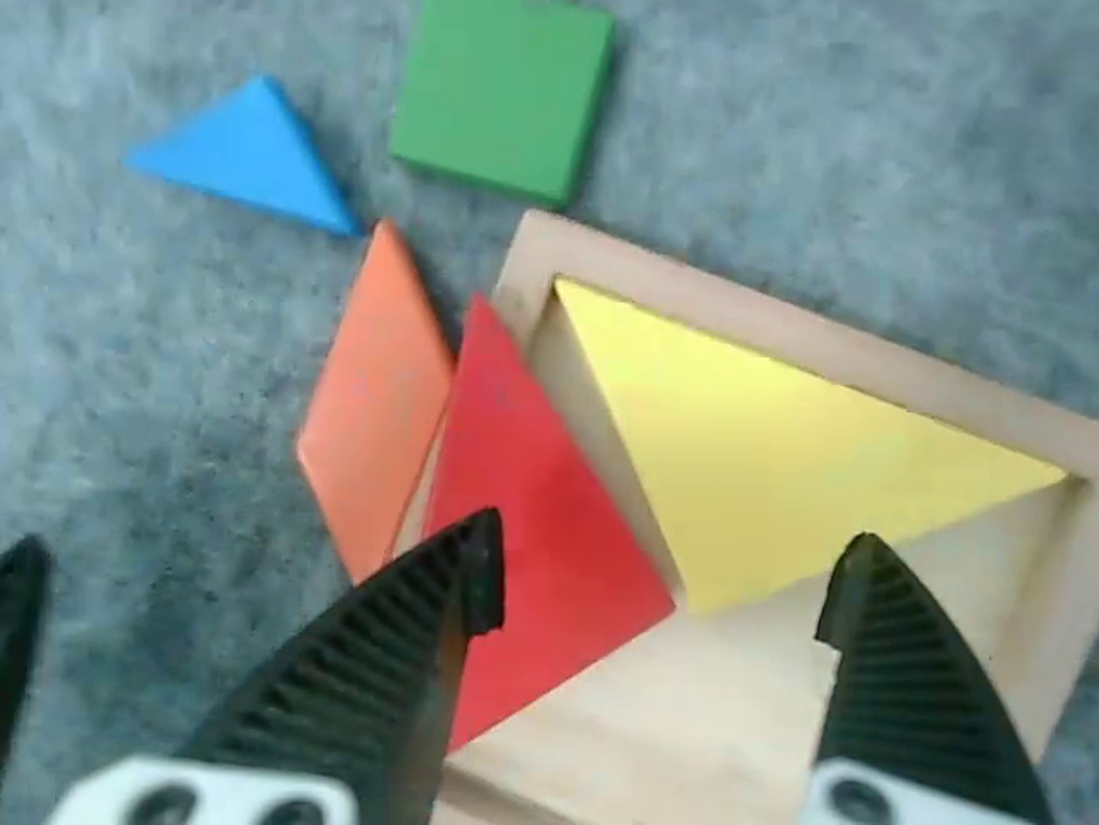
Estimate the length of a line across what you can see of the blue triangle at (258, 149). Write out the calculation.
Actual span ≈ 2.4 cm
Edges: (242, 202), (279, 84)
Apparent span = √((279 - 242)² + (202 - 84)²) = 124 px
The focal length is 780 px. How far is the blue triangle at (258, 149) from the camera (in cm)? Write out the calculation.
Depth = focal length · actual span / apparent span = 780 · 2.4 / 124 = 15.1 cm
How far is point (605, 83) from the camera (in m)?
0.155
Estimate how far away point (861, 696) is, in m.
0.088
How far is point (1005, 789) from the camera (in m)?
0.074
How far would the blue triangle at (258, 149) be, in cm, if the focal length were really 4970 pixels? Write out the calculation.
Depth = focal length · actual span / apparent span = 4970 · 2.4 / 124 = 96.2 cm
